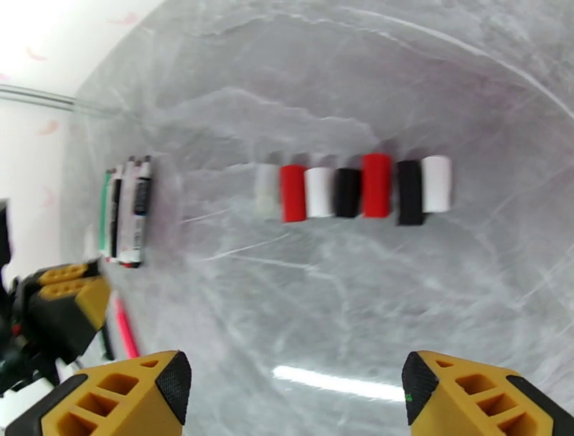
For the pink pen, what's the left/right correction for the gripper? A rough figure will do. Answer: Probably 24 centimeters to the left.
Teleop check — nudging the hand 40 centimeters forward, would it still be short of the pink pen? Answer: No.
